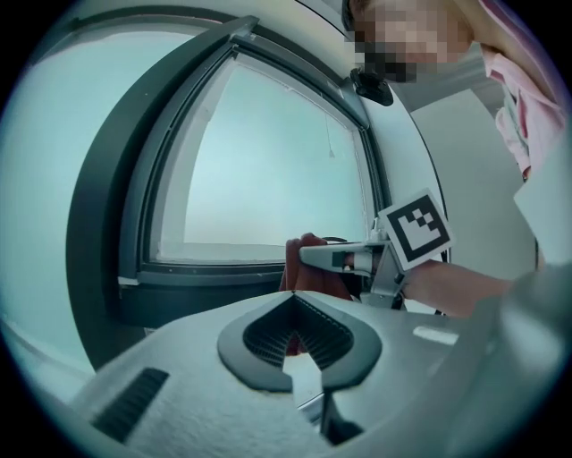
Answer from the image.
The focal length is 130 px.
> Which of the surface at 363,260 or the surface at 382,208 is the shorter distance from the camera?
The surface at 363,260
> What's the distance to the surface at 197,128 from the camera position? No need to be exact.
25 cm
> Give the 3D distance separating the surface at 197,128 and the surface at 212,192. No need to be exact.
18 cm
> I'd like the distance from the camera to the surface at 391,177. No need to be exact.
61 cm
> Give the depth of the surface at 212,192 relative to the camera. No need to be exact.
27 cm
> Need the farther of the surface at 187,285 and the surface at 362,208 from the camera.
The surface at 362,208
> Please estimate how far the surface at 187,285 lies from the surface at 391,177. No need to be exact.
91 cm
